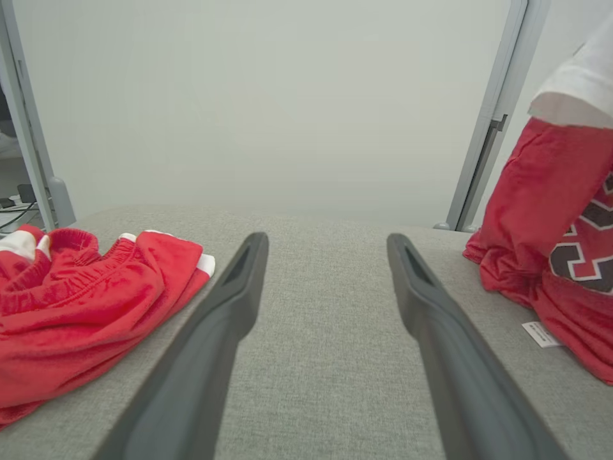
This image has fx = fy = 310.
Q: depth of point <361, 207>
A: 29.0 inches
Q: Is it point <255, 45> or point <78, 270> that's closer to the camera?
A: Point <78, 270>
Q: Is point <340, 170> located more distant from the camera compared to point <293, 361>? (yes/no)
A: Yes
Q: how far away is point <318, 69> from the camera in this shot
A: 24.1 inches
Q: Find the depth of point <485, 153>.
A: 25.6 inches
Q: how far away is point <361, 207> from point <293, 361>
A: 21.6 inches
